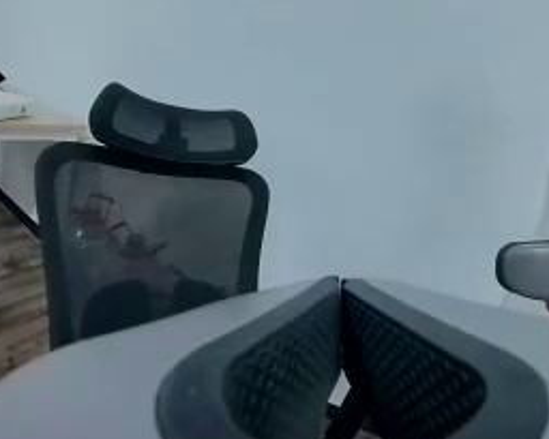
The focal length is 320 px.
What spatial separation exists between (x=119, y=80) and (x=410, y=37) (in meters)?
1.175

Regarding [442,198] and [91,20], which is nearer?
[442,198]

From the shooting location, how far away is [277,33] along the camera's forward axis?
3.112 ft

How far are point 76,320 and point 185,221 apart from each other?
0.977ft

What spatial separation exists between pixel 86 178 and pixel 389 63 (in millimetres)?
842

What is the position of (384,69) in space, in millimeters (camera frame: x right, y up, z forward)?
(324, 437, 846)

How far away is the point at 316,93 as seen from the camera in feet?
3.112

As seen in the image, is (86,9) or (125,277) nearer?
(125,277)

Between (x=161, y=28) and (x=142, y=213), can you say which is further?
(x=161, y=28)

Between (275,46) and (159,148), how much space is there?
574 mm

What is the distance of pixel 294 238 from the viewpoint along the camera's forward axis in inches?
43.10

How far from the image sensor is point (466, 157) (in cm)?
82.1

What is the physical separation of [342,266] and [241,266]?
15.31 inches

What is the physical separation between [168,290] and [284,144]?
1.879ft

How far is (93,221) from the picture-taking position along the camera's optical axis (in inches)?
24.92

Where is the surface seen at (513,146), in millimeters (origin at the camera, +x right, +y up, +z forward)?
(680, 175, 759)

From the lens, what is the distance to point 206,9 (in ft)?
3.380

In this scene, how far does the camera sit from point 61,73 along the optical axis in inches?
54.84

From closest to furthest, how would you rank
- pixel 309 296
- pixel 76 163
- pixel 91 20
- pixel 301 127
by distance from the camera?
pixel 309 296
pixel 76 163
pixel 301 127
pixel 91 20

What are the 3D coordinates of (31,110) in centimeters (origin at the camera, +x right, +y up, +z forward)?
(-99.0, 36.9, 112.9)

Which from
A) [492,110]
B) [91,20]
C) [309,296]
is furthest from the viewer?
[91,20]

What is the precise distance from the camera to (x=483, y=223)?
852 millimetres

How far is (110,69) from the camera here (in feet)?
4.146
